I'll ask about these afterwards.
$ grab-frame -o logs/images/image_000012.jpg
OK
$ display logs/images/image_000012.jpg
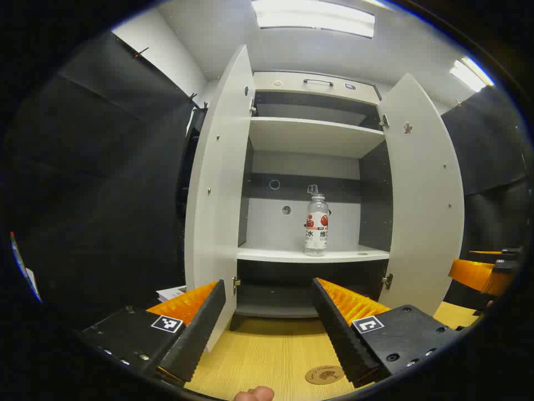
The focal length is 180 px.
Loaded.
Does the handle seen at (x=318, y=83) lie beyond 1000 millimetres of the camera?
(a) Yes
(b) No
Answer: b
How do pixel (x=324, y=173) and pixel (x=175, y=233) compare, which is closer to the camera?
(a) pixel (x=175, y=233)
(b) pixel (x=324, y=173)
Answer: b
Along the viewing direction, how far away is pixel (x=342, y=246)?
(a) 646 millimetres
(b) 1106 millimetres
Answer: a
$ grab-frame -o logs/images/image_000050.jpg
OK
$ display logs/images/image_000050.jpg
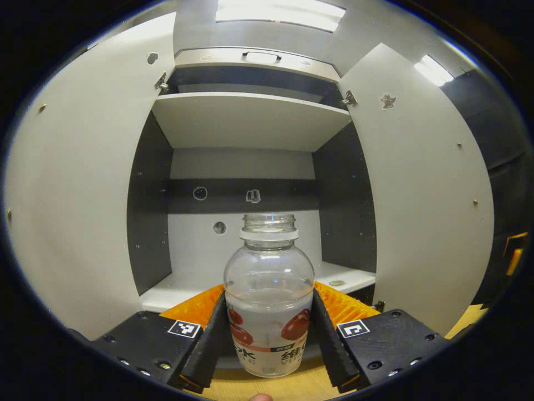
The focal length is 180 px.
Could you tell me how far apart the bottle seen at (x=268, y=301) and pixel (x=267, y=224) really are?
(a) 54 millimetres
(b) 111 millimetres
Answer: a
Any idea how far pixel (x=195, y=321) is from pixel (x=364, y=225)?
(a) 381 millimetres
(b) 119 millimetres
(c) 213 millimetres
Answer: a
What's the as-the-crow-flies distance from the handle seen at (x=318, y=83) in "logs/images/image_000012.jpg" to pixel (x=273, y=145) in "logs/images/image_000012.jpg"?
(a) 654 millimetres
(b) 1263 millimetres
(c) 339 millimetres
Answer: c
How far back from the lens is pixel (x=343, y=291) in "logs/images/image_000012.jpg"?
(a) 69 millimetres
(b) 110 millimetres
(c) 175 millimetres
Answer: b
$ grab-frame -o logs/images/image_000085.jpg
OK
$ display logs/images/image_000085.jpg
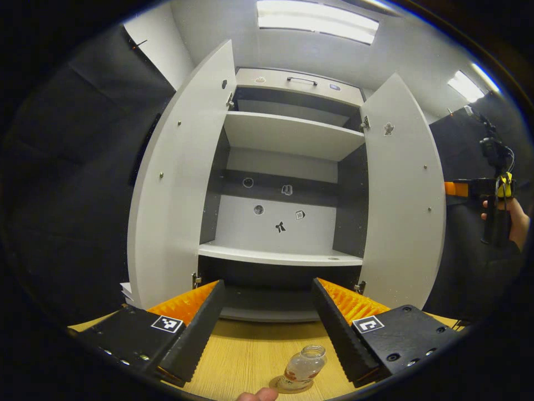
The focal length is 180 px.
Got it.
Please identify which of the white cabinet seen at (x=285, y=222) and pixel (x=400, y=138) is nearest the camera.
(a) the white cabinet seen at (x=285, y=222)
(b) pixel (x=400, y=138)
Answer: b
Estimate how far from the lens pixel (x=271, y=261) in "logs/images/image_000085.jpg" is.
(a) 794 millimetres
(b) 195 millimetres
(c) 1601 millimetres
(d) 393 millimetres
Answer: d
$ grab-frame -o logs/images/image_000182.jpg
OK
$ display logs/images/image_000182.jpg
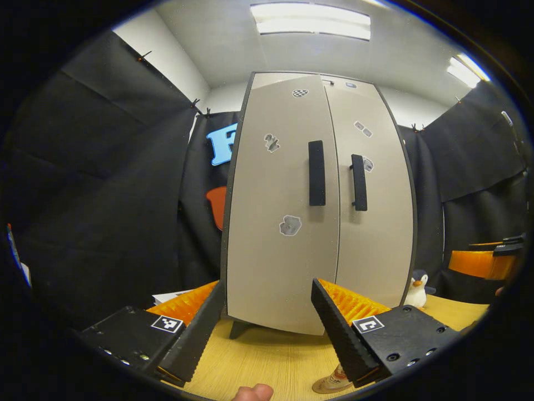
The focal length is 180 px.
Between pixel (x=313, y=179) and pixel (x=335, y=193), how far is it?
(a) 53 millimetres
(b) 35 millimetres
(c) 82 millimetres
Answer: a
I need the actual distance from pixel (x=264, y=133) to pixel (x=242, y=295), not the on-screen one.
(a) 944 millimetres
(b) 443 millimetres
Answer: b
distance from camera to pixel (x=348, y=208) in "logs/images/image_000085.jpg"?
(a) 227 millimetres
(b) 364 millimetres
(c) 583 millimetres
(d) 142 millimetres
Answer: c
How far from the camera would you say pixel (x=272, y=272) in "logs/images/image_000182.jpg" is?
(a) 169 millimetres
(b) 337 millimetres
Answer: b
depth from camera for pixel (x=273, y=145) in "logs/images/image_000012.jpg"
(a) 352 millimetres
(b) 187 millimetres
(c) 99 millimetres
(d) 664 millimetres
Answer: d
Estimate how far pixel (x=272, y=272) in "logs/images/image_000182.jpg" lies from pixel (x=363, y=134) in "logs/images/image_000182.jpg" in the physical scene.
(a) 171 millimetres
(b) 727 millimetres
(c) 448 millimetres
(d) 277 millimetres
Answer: c
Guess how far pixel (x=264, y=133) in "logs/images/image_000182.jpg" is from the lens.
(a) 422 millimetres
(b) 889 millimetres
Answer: a
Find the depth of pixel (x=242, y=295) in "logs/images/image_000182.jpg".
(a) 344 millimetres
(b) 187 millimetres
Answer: a
